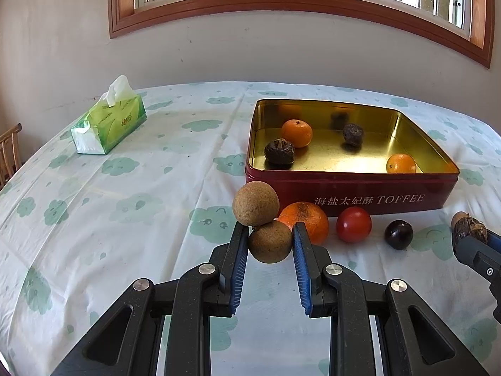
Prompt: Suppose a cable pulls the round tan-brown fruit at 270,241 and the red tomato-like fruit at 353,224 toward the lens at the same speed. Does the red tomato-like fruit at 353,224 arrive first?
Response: No

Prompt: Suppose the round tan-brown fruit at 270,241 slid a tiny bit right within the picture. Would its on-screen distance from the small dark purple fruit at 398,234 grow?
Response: No

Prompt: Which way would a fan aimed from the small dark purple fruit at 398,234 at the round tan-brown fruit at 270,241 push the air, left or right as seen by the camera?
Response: Left

